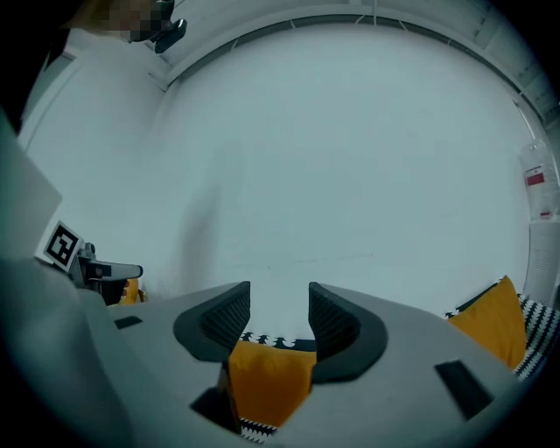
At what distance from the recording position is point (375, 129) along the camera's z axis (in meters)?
0.343

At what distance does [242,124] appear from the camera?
0.490 meters

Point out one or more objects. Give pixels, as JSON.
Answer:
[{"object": "cushion", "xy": [493, 323]}]

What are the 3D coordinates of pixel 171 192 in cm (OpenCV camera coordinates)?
(-59.1, -15.8, 59.5)

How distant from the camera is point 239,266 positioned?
45.3 cm

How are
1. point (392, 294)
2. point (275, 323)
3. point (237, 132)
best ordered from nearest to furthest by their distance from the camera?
point (392, 294)
point (275, 323)
point (237, 132)

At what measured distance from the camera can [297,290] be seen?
0.391m

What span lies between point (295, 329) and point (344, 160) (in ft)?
1.924

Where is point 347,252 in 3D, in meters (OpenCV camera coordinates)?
(0.197, 0.089, 0.357)

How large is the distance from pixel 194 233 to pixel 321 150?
603mm

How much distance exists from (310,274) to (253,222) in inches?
9.84

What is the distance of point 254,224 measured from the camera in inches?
17.51

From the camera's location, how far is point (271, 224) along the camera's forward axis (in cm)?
42.7

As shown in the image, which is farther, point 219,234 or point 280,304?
point 219,234

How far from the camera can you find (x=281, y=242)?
1.361 feet

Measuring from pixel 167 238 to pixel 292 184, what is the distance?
708 mm

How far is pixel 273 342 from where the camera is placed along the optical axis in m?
0.372

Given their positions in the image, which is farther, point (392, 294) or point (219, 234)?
point (219, 234)
